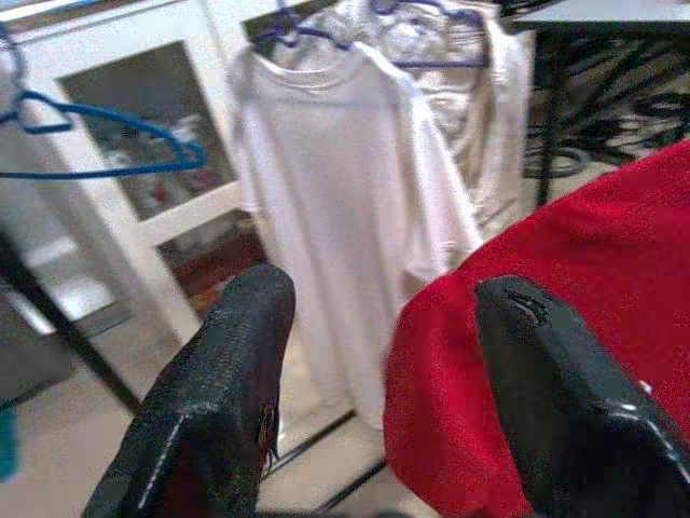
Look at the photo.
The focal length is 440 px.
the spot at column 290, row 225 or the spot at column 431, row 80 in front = spot at column 431, row 80
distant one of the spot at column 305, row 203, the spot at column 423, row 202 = spot at column 305, row 203
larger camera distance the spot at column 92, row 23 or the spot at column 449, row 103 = spot at column 92, row 23
